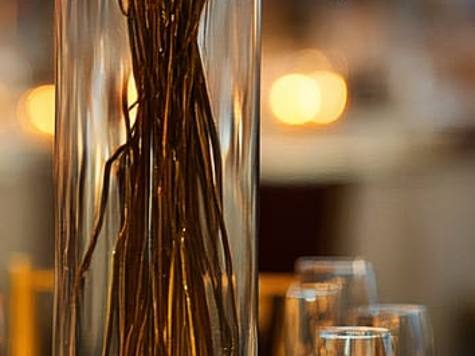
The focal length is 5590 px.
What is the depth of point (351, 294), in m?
4.22
